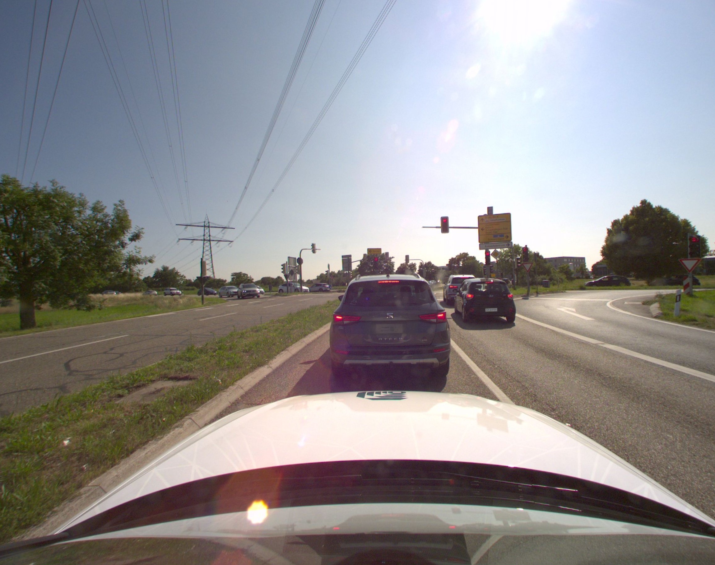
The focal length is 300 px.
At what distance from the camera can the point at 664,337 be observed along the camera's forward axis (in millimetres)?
6744

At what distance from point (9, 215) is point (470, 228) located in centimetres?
2514

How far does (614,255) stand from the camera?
37.0 meters

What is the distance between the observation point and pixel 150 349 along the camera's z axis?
715cm

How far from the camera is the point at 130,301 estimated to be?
4702 centimetres

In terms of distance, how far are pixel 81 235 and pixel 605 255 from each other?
5190 centimetres

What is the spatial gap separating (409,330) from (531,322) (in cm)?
744

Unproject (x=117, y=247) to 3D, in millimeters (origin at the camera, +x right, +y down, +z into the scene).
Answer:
(-10552, -1546, 14093)

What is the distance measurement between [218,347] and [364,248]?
2113 centimetres

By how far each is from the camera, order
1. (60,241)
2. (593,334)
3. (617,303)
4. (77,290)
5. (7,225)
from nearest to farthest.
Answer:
1. (593,334)
2. (7,225)
3. (60,241)
4. (617,303)
5. (77,290)

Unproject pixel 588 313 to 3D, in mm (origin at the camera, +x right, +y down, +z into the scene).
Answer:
(9054, 1204, 11182)

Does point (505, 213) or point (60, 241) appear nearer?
point (60, 241)

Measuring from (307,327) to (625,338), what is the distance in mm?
8035

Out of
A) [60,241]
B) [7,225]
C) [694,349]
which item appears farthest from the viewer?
[60,241]

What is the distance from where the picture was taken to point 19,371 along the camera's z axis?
5673 mm

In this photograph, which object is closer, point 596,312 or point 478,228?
point 596,312

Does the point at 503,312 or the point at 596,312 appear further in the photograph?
the point at 596,312

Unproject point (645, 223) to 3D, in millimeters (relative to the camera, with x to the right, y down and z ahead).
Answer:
(34195, -6914, 33236)

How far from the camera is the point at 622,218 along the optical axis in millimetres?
37492

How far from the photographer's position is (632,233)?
34.3 metres

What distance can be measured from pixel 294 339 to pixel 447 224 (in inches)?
800

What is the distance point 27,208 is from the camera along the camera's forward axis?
1188 centimetres

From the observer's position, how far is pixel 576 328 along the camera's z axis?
826 cm
